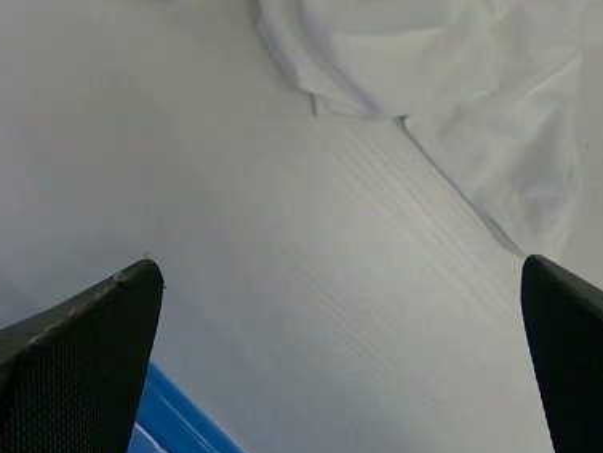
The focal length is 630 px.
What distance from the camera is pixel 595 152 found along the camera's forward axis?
1.352 feet

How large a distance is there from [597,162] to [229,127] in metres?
0.248

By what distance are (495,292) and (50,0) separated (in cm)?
31.5

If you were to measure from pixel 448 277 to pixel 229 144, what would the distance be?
0.159 meters

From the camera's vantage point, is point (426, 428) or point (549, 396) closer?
point (549, 396)

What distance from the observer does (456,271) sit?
15.55 inches

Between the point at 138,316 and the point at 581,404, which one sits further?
the point at 138,316

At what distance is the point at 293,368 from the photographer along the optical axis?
37.7 centimetres

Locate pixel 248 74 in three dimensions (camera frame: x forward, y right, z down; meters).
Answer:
(0.365, -0.031, -0.089)

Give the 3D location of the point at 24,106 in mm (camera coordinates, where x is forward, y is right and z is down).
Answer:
(343, -149, -65)

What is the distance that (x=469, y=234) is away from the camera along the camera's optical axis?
1.298 ft

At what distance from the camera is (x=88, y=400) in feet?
0.365

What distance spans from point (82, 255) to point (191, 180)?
72 millimetres

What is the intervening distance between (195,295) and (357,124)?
13.9cm

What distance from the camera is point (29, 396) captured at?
91mm

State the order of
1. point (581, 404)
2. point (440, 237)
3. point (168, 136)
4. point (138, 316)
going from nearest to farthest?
1. point (581, 404)
2. point (138, 316)
3. point (168, 136)
4. point (440, 237)

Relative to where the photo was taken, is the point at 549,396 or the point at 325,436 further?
the point at 325,436

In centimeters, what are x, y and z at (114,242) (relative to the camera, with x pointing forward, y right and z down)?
(35.5, -10.3, 0.8)

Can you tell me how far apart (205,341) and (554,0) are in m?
0.311

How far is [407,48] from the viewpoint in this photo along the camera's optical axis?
383 mm

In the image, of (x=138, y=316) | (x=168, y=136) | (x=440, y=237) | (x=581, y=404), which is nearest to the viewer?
(x=581, y=404)

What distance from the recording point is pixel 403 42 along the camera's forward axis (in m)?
0.382

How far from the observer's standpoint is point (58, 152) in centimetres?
34.7
